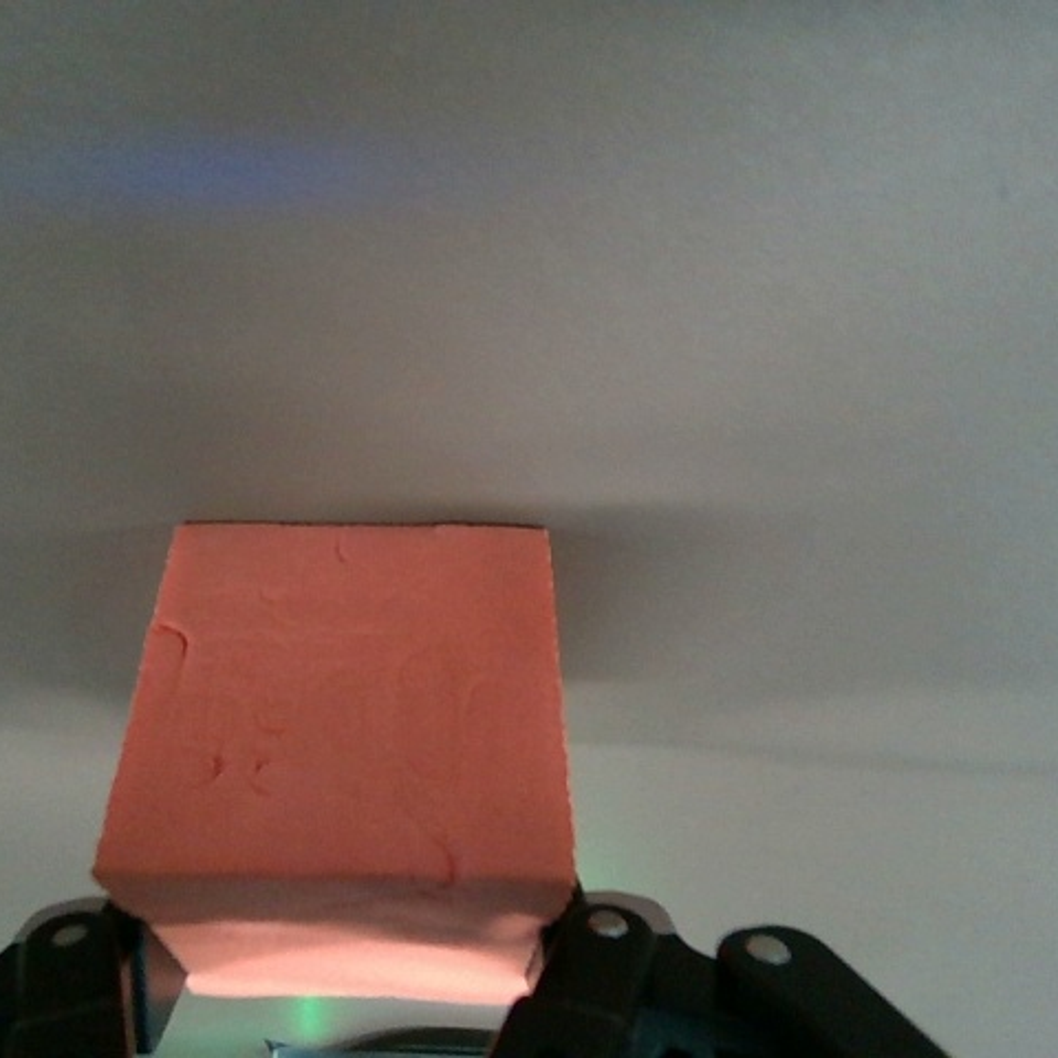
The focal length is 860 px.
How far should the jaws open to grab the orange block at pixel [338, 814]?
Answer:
about 5.9 cm
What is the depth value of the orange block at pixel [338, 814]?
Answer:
about 10.8 cm
